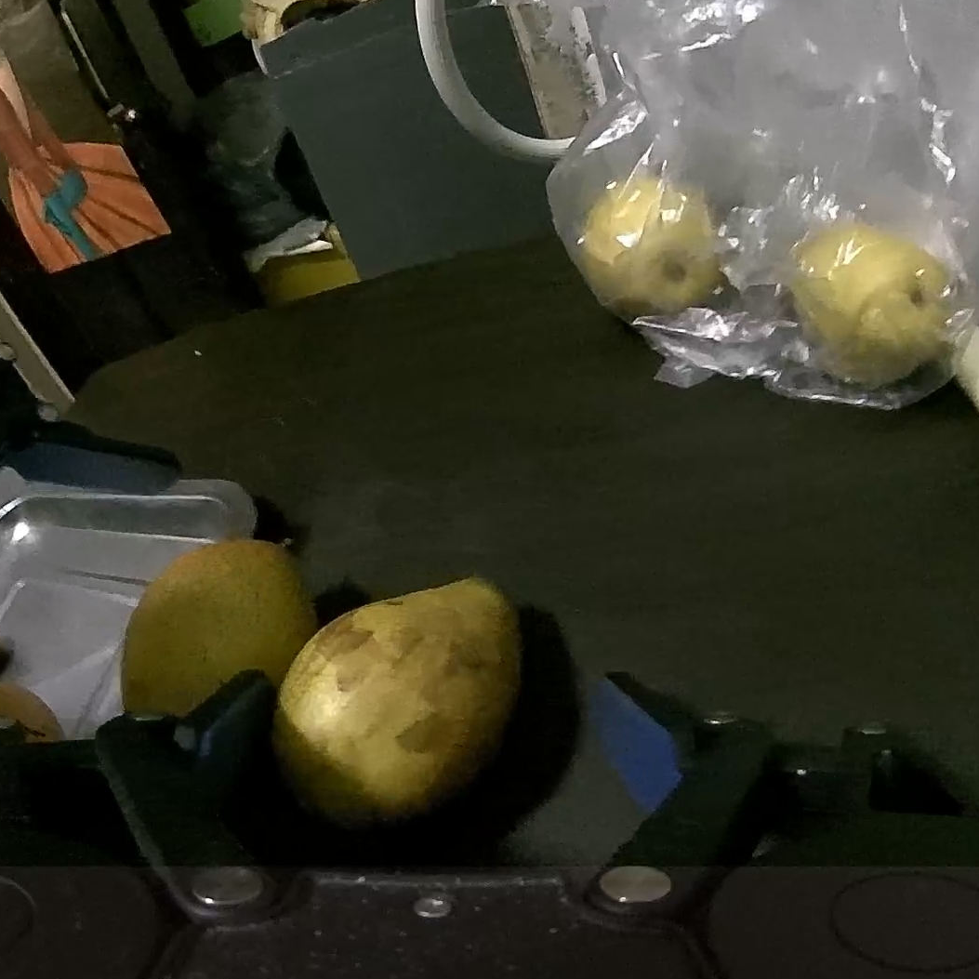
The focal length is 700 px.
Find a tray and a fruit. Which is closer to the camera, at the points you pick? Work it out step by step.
Tray: at (55, 572), depth ~ 29.4 cm
Fruit: at (396, 701), depth ~ 13.6 cm
Depths: 13.6 < 29.4
Closer: fruit
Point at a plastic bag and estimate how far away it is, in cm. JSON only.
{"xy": [768, 202], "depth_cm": 19.2}
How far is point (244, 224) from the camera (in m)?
1.516
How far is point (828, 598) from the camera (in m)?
0.170
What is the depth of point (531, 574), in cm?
21.1
